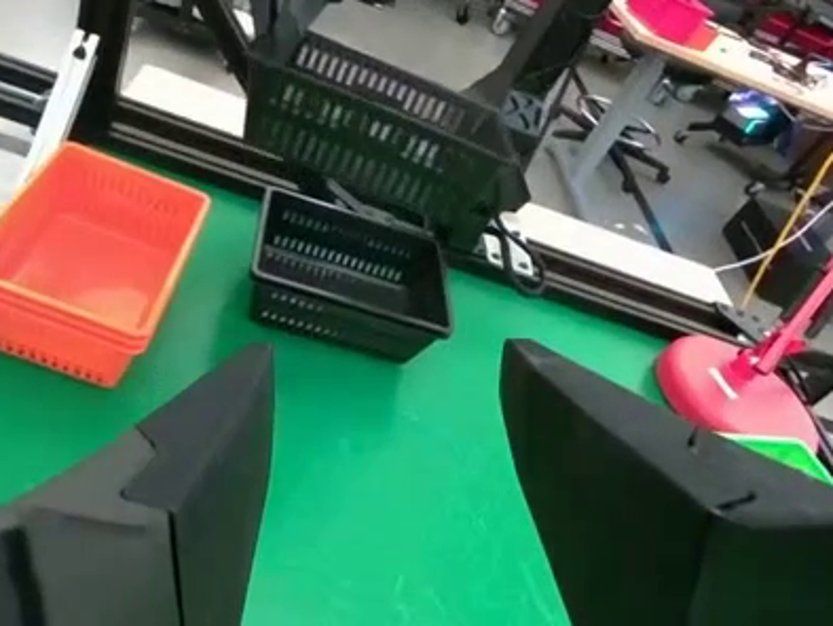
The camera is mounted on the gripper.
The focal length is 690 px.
Q1. Please report the left/right offset of the red-orange basket at 70,267 from the gripper.
A1. Left by 184 millimeters

